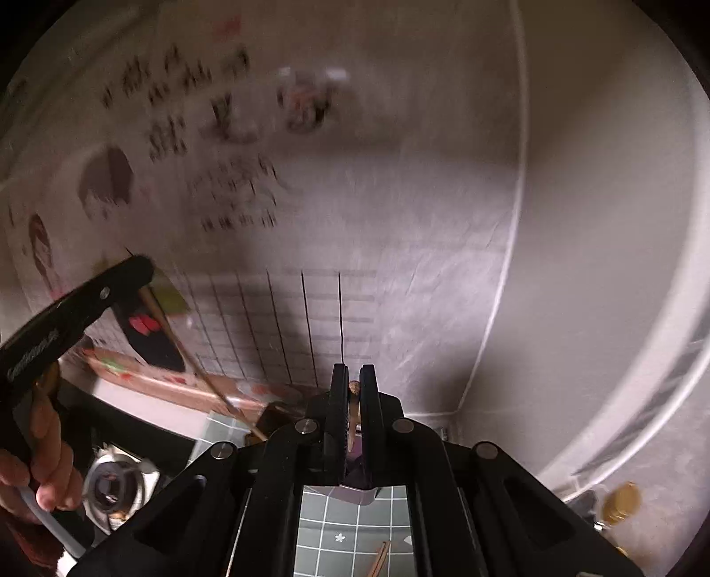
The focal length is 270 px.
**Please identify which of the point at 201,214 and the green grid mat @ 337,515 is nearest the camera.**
The point at 201,214 is closer to the camera.

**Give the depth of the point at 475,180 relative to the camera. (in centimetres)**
22.4 cm, roughly.

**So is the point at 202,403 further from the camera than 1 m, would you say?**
nope

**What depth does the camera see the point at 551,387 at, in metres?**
It's roughly 0.168 m from the lens.

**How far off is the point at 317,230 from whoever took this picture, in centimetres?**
That's 26.7 cm.

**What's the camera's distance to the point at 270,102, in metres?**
Roughly 0.197 m.

